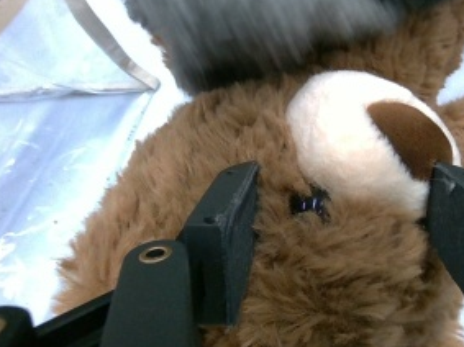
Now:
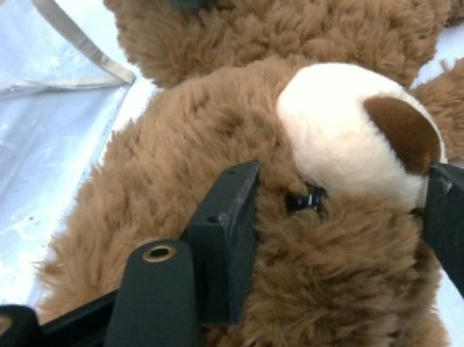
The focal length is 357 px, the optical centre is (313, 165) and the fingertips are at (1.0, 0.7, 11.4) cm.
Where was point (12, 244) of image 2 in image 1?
[35, 246]
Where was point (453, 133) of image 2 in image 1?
out of view
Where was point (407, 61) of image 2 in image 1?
[429, 70]
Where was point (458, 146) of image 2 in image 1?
out of view
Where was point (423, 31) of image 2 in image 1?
[447, 40]
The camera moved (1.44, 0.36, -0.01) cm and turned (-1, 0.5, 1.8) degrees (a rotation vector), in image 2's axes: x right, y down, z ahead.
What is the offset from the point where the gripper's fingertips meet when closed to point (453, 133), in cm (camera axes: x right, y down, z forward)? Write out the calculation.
Match in image 1: out of view, so can't triangulate
Depth by eye ≈ 17.9 cm
Right of the camera = (x - centre x) * depth / focal length = (453 - 313) * 17.9 / 357 = 7.0 cm
Down from the camera = (y - centre y) * depth / focal length = (133 - 165) * 17.9 / 357 = -1.6 cm
Offset = (right, down, depth) - fingertips = (7.0, -1.6, 17.9) - (1.0, 0.7, 11.4) = (6.0, -2.3, 6.5) cm
If I closed now, would that point be between the fingertips? no
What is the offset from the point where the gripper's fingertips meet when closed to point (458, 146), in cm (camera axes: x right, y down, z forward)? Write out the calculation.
Match in image 1: out of view, so can't triangulate
Depth by eye ≈ 18.3 cm
Right of the camera = (x - centre x) * depth / focal length = (458 - 313) * 18.3 / 357 = 7.4 cm
Down from the camera = (y - centre y) * depth / focal length = (146 - 165) * 18.3 / 357 = -1.0 cm
Offset = (right, down, depth) - fingertips = (7.4, -1.0, 18.3) - (1.0, 0.7, 11.4) = (6.4, -1.7, 6.9) cm
If I closed now, would that point be between the fingertips? no
